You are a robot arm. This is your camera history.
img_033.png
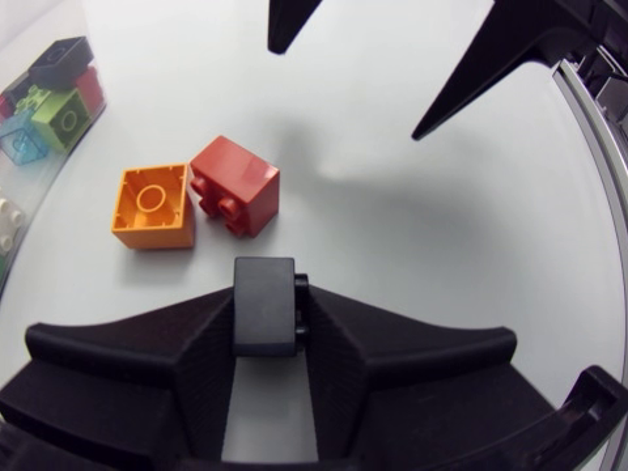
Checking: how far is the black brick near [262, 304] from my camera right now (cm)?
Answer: 9.1
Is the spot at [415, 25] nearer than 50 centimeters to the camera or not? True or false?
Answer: true
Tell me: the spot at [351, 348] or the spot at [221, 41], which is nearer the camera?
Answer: spot at [351, 348]
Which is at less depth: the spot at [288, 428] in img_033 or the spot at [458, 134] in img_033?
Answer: spot at [288, 428] in img_033
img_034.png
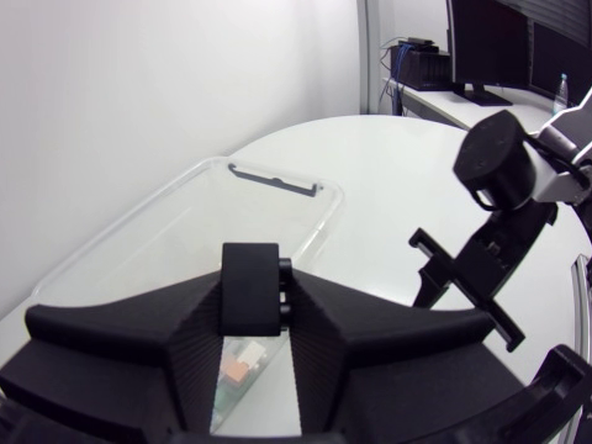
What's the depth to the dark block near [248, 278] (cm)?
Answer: 9.2
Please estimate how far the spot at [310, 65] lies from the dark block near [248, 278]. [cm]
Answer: 102.2
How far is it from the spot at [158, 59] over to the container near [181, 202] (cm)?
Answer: 38.0
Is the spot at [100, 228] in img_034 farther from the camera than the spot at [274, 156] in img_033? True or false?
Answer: true
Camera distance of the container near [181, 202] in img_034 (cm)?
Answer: 30.8
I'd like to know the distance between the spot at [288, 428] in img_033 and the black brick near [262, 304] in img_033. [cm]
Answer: 5.6
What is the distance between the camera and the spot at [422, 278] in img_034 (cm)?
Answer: 24.9
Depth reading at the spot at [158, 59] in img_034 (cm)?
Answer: 45.9
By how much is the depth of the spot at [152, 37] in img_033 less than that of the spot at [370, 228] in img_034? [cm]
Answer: 28.4
